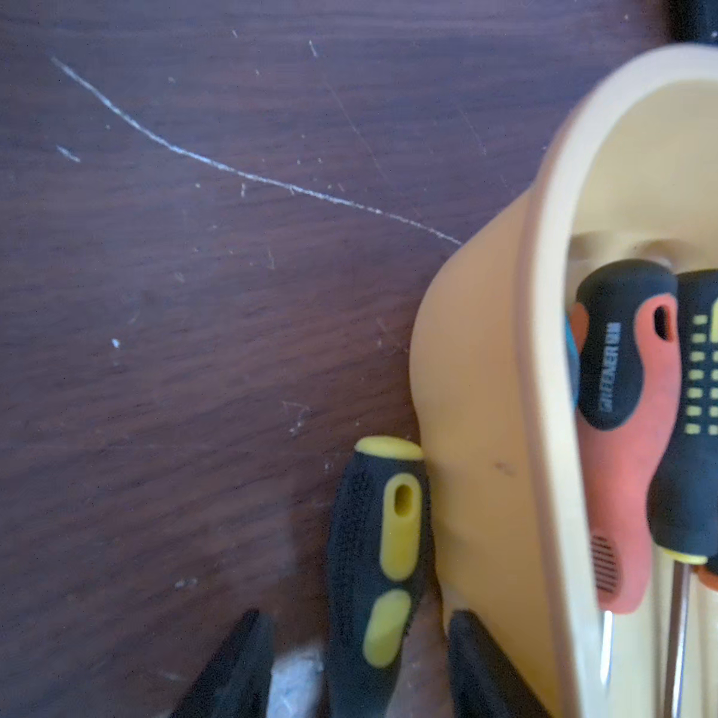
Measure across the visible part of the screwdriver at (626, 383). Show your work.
Actual size ≈ 10.1 cm
Edge pixels: (621, 261), (636, 608)
Apparent size = √((636 - 621)² + (608 - 261)²) = 347 px
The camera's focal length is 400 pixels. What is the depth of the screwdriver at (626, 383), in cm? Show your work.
Distance from the camera = focal length · actual size / apparent size = 400 · 10.1 / 347 = 11.6 cm
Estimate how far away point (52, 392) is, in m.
0.092
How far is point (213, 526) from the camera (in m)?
0.103
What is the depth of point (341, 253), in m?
0.117
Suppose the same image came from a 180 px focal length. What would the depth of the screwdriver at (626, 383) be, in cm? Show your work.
Distance from the camera = focal length · actual size / apparent size = 180 · 10.1 / 347 = 5.2 cm
